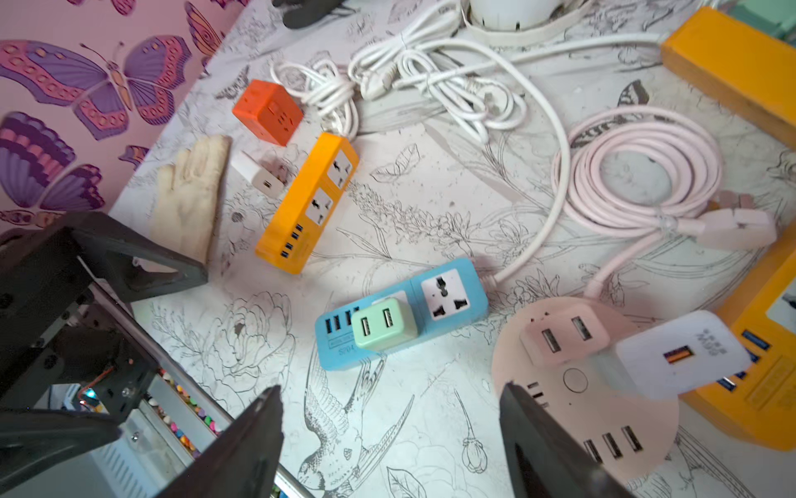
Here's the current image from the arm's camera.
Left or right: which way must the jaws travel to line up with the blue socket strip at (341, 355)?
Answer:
left
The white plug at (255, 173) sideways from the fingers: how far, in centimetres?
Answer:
left by 17.8
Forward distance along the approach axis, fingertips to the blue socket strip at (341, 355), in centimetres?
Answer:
12.2
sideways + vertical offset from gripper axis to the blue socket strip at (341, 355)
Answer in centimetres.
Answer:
left by 4.6, down by 10.9
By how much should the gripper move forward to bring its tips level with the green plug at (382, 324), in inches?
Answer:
3.8
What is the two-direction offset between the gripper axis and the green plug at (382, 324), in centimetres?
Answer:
left by 0.7, down by 5.2
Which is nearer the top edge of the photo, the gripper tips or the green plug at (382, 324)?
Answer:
the green plug at (382, 324)
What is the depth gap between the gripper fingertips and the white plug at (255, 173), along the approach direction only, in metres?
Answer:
0.298
